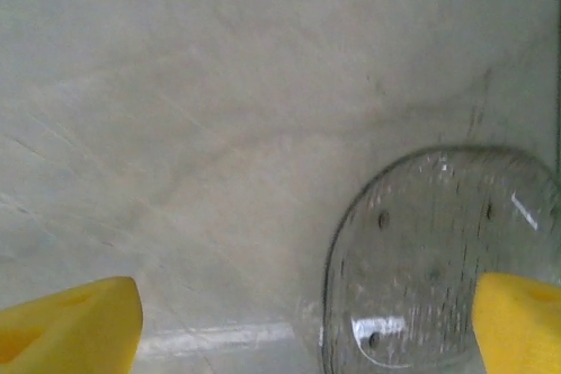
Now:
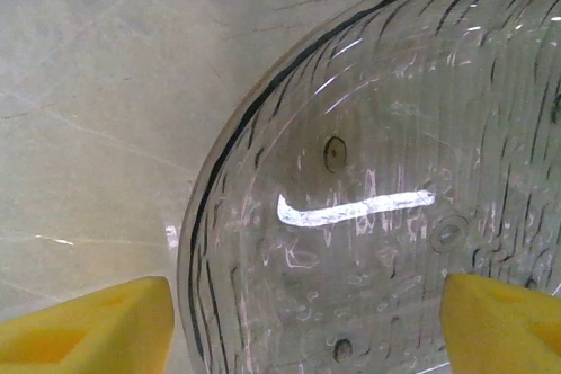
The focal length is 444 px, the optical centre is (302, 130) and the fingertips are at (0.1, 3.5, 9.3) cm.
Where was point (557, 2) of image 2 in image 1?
[486, 160]
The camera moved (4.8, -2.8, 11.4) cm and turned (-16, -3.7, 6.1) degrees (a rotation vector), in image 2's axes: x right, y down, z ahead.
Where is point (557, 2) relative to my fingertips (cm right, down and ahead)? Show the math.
Match in image 1: (486, 160)
Lens distortion: small
With the camera's turn undone = (486, 160) rotated by (16, 3.7, -6.1) degrees = (522, 11)
Parallax in x = 522 - 557 = -35 px
Pixels from centre = 522 - 302 = 220 px
Depth = (focal length · move right - pixels from centre · move ahead) / parallax = (444 · 4.8 - 220 · 11.4) / (-35) = (2131.2 - 2508) / (-35) = -376.8 / (-35) = 10.8 cm
Right of the camera = (x - centre x) · depth / focal length = (557 - 302) · 10.8 / 444 = 6.2 cm
Down from the camera = (y - centre y) · depth / focal length = (2 - 130) · 10.8 / 444 = -3.1 cm
Offset = (right, down, depth) - fingertips = (6.2, -3.1, 10.8) - (0.1, 3.5, 9.3) = (6.1, -6.6, 1.5) cm
Is that point where the fingertips would close? no
